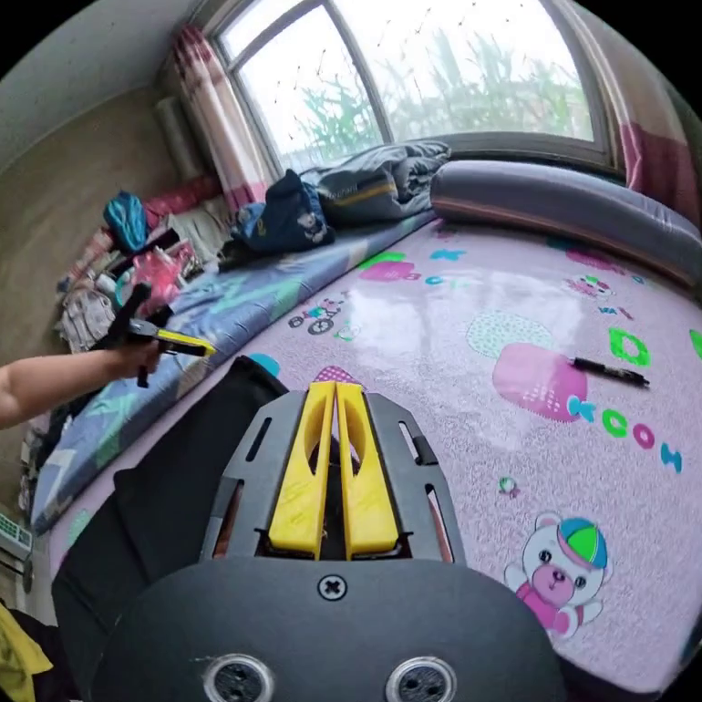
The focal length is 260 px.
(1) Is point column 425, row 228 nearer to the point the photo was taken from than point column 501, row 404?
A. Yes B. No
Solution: B
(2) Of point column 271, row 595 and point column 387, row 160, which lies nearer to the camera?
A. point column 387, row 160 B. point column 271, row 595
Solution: B
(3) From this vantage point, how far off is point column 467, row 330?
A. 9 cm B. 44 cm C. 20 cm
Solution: B
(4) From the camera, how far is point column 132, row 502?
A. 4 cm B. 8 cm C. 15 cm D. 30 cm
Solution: D
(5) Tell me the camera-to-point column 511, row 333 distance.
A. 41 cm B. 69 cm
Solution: A
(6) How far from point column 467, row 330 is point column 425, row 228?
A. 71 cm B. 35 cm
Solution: A
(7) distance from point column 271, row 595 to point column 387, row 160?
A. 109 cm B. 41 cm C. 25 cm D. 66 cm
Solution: A
